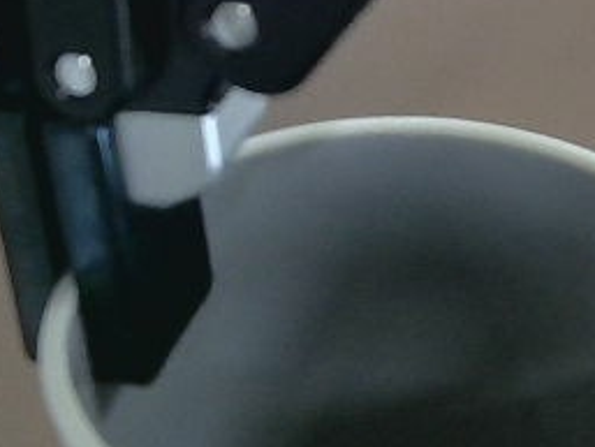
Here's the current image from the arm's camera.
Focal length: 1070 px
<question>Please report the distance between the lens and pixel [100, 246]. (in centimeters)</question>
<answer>13.6 centimeters</answer>
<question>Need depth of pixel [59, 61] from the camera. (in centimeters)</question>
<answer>12.2 centimeters</answer>
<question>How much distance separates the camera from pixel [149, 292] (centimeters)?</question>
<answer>14.3 centimeters</answer>
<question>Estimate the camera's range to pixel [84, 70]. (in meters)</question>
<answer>0.121 meters</answer>
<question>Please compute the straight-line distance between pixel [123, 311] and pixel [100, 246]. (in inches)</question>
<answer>0.4 inches</answer>
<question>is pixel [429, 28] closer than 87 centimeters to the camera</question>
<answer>yes</answer>
